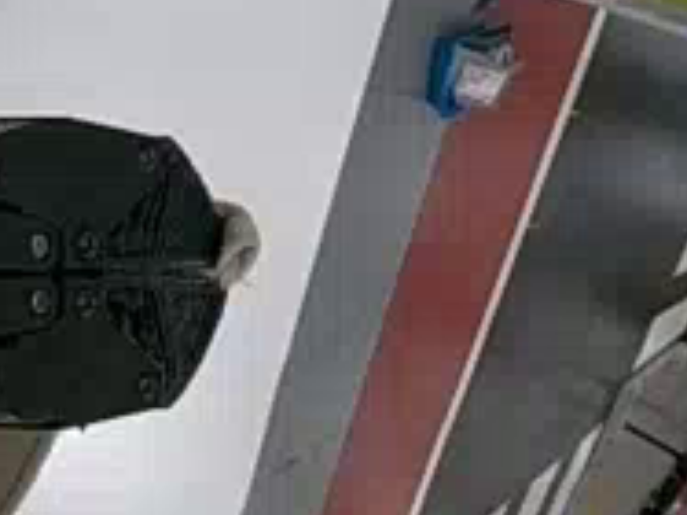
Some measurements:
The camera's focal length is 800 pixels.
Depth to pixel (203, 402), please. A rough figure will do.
It's 78 cm away.

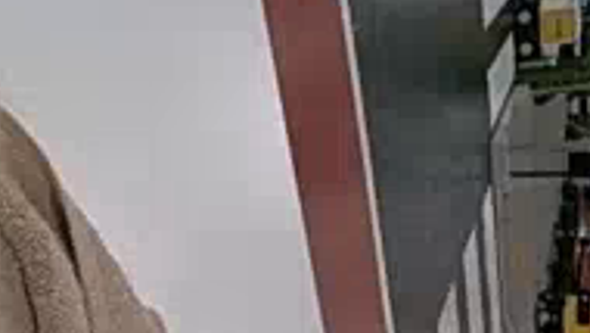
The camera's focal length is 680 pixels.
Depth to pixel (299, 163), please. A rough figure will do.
It's 267 cm away.

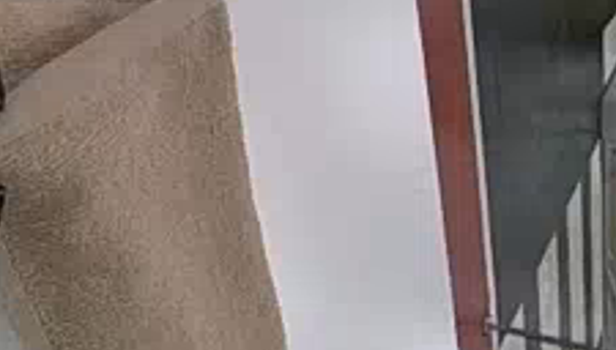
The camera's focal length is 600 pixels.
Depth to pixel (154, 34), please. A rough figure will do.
It's 28 cm away.

